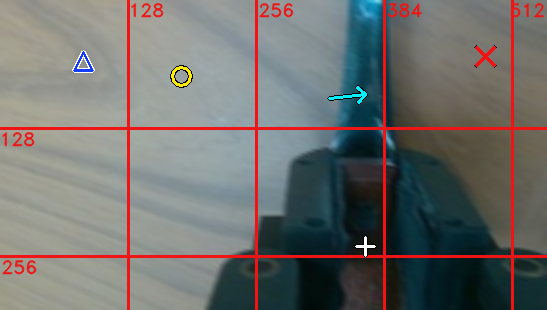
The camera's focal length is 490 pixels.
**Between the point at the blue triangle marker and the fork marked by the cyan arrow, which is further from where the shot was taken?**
The point at the blue triangle marker, I'd say.

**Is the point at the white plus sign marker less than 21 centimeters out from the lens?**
yes

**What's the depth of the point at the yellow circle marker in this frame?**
12.4 centimeters, roughly.

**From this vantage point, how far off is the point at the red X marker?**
It's roughly 9.7 centimeters from the lens.

